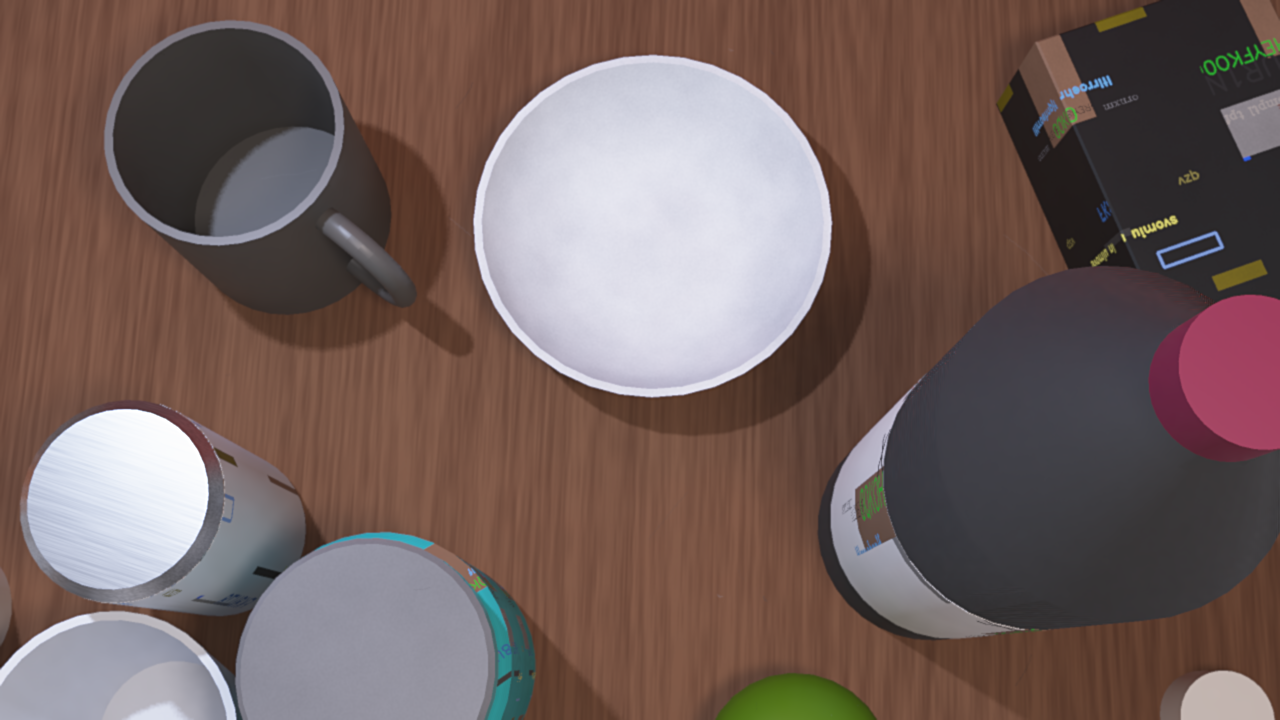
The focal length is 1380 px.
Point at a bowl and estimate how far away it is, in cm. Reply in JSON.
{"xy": [652, 226], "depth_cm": 58.9}
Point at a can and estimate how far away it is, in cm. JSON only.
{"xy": [158, 512], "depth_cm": 44.5}
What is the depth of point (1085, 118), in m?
0.538
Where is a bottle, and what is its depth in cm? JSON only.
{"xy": [1068, 464], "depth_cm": 30.3}
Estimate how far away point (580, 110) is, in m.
0.578
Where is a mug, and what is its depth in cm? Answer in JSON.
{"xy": [248, 163], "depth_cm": 59.5}
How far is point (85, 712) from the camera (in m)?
0.533
